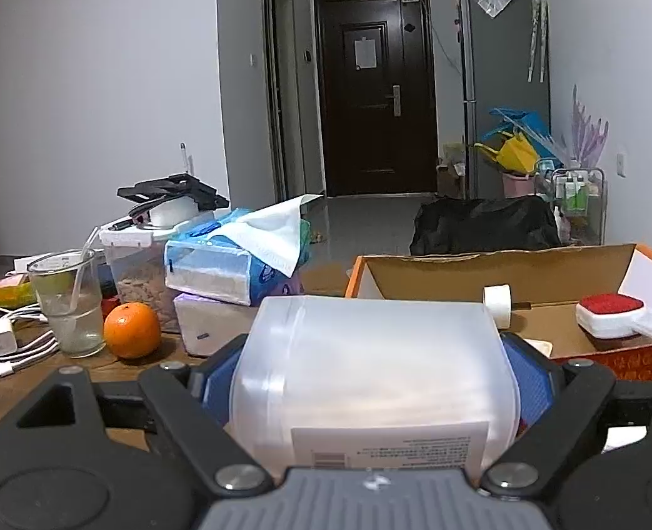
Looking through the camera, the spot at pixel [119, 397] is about 0.09 m away.
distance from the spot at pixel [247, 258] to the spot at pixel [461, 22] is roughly 2.84 m
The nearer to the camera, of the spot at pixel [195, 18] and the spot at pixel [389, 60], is the spot at pixel [195, 18].
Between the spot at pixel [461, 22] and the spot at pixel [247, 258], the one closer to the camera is the spot at pixel [247, 258].
